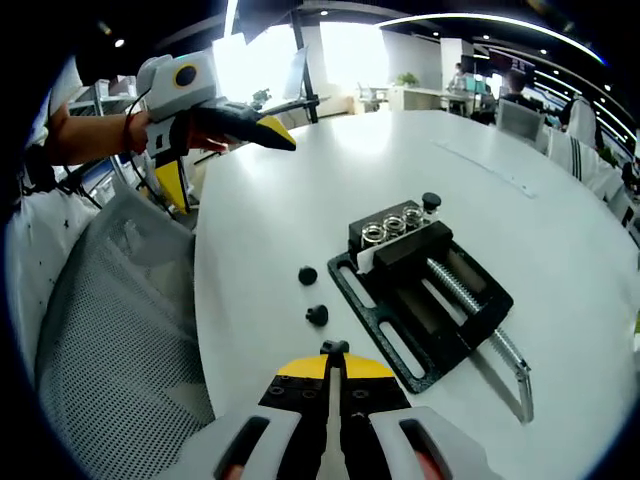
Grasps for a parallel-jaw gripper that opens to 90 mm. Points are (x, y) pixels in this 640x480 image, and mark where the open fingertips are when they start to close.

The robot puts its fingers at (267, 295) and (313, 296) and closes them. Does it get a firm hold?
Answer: No

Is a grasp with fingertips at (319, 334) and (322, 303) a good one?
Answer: Yes

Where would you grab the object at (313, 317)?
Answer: [[297, 326], [340, 309]]

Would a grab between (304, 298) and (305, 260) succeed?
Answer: Yes

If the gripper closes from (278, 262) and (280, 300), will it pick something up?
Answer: No

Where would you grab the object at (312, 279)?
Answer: [[290, 284], [327, 271]]

